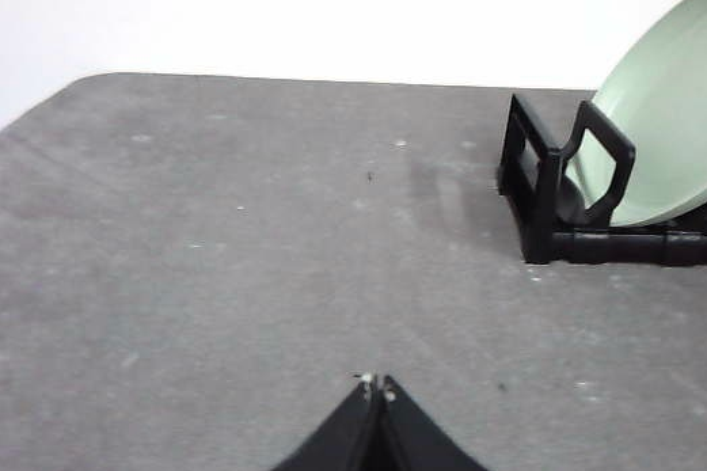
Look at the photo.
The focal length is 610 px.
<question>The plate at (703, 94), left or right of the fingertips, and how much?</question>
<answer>Right by 224 millimeters</answer>
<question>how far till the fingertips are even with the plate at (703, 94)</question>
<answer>About 339 millimeters</answer>
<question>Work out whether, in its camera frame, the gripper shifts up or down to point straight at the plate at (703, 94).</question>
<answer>Up</answer>
